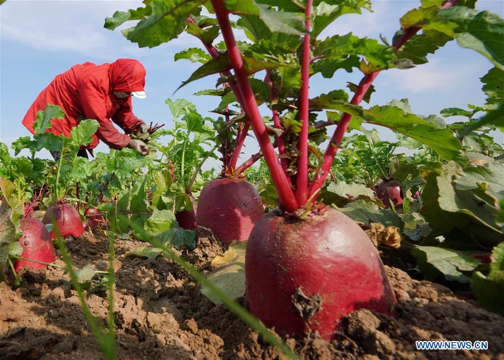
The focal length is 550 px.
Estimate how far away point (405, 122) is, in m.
0.467
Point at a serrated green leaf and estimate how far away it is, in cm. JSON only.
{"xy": [356, 48], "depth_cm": 40.4}
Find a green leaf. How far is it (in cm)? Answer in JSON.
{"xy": [415, 130], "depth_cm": 47.4}
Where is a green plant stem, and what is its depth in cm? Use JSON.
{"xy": [111, 297], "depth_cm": 27.9}
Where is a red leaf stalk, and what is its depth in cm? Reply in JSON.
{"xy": [276, 122], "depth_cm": 44.2}
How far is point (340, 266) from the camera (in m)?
0.397
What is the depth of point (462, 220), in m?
0.456
